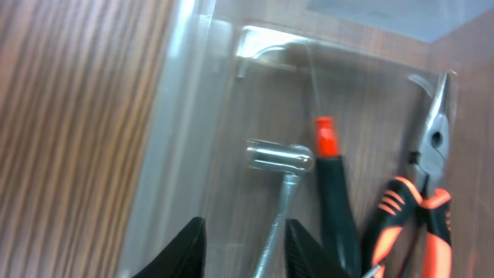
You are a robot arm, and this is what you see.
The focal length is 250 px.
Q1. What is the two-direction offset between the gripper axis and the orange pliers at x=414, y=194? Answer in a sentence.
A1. Move the gripper 4.3 inches to the right and 1.1 inches down.

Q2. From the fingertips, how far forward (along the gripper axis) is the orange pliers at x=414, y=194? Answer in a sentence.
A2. The remaining forward travel before the fingers are even with the orange pliers at x=414, y=194 is 2.3 inches.

